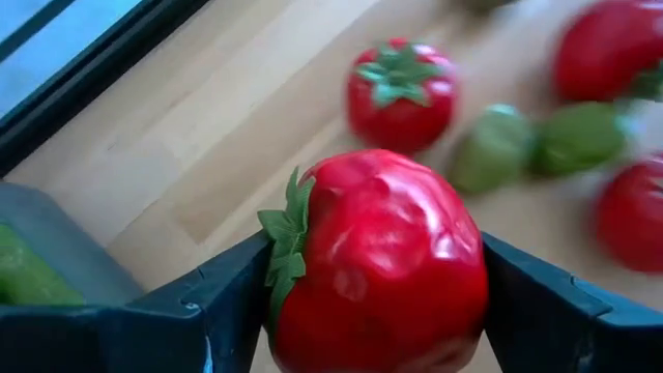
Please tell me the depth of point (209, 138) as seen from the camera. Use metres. 0.244 metres
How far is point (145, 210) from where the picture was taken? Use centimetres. 23.7 centimetres
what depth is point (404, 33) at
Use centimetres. 24.7 centimetres
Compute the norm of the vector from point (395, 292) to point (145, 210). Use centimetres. 22.2 centimetres
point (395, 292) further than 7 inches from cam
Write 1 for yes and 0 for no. 0
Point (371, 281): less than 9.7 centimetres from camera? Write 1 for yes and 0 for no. 1
